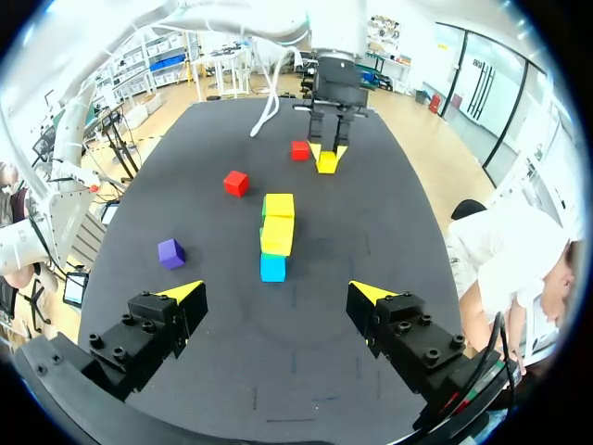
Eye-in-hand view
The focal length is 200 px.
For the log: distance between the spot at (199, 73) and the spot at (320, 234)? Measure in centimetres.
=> 432.9 centimetres.
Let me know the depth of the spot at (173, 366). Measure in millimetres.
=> 170 millimetres.
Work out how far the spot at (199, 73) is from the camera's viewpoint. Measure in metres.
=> 2.945 metres.
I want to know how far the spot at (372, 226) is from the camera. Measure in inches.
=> 12.1 inches.
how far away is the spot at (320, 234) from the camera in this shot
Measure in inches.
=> 11.7 inches.
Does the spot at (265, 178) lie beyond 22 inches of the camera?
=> No.
